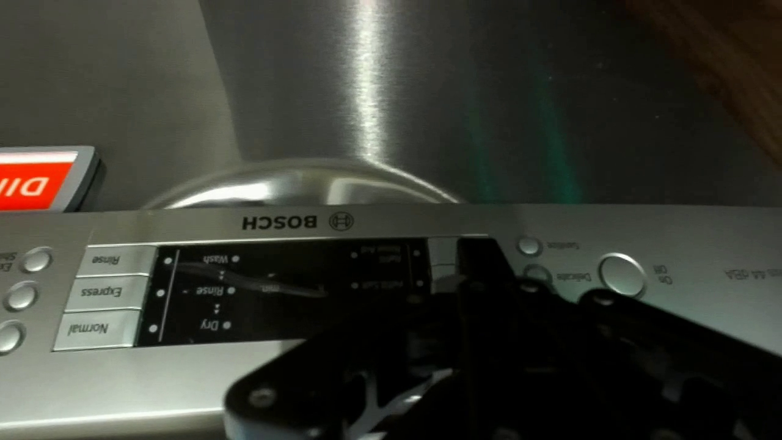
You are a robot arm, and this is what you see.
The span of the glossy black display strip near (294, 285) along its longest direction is 12 cm.
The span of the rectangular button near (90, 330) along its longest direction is 3 cm.
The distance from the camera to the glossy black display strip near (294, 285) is 19 cm.
